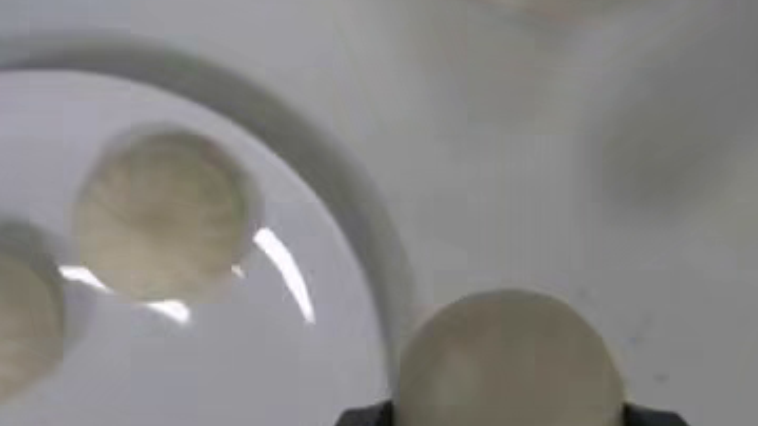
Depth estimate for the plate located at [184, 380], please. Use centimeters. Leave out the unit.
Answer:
38.0
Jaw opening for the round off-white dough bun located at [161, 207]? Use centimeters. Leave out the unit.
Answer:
8.4
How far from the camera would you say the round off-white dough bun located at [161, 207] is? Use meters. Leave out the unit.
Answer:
0.343
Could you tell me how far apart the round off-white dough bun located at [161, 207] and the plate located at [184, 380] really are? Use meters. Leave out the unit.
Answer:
0.100
